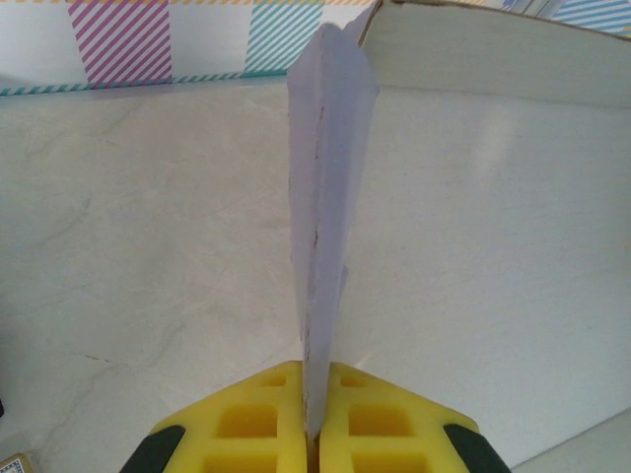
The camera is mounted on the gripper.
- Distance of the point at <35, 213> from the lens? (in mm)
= 327
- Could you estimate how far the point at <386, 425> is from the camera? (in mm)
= 72
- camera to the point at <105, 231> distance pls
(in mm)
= 336
